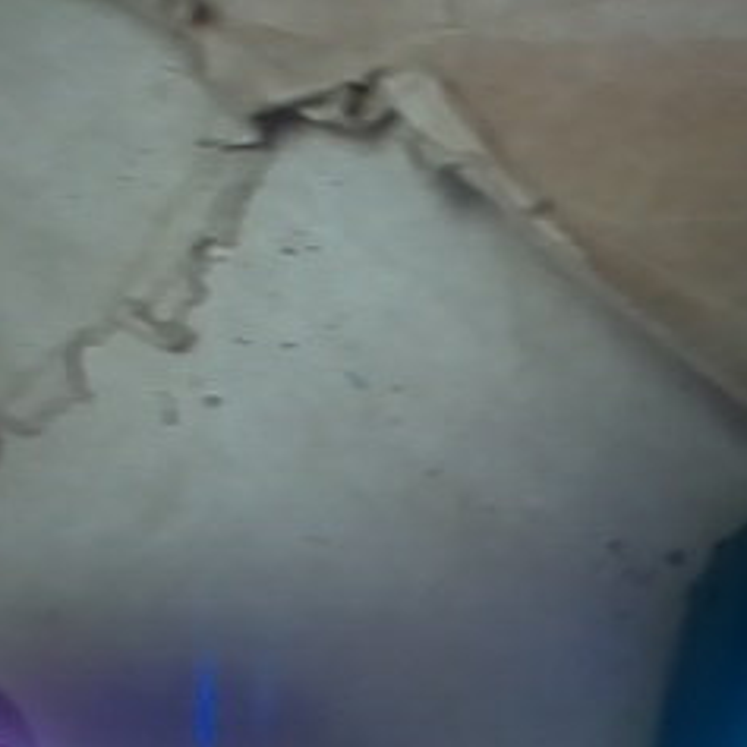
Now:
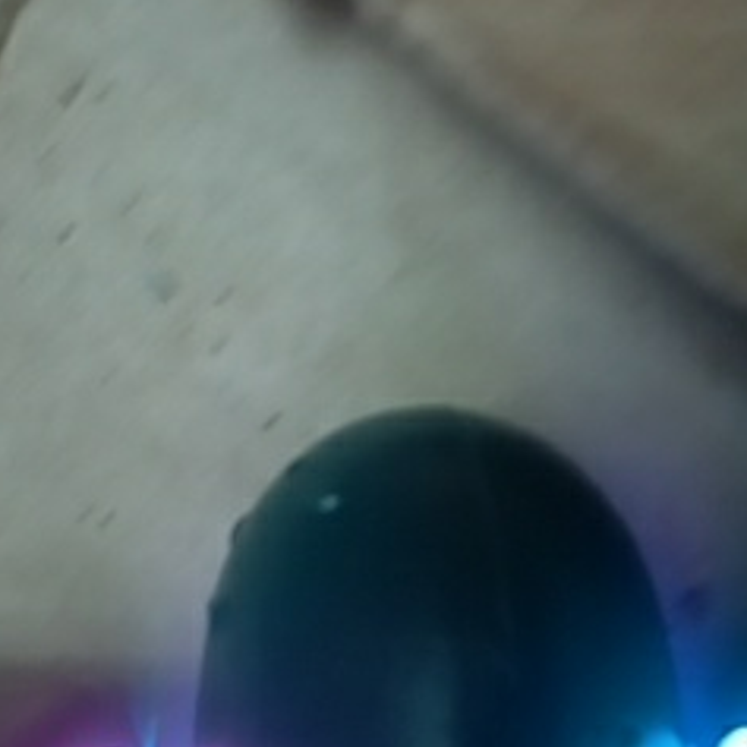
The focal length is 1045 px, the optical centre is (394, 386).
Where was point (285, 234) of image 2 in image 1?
[440, 345]
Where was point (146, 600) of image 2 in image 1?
[352, 596]
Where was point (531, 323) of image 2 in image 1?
[609, 403]
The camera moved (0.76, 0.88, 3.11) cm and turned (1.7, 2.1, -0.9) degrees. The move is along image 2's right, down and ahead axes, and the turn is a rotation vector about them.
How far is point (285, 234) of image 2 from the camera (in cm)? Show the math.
Match in image 1: (440, 345)
Lens distortion: small
Corrected for the turn = (440, 345) rotated by (-1.7, -2.1, 0.9) degrees = (402, 376)
Shift in y = 376 - 234 = 142 px
Pixels from centre = 376 - 386 = -10 px
Depth = (focal length * move down - pixels from centre * move ahead) / shift = (1045 * 0.88 - (-10) * 3.11) / 142 = (919.6 - (-31.1)) / 142 = 950.7 / 142 = 6.7 cm
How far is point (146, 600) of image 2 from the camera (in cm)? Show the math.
Match in image 1: (352, 596)
Lens distortion: small
Corrected for the turn = (352, 596) rotated by (-1.7, -2.1, 0.9) degrees = (310, 628)
Shift in x = 310 - 146 = 164 px
Pixels from centre = 310 - 394 = -84 px
Depth = (focal length * move right - pixels from centre * move ahead) / shift = (1045 * 0.76 - (-84) * 3.11) / 164 = (794.2 - (-261.24)) / 164 = 1055.44 / 164 = 6.4 cm
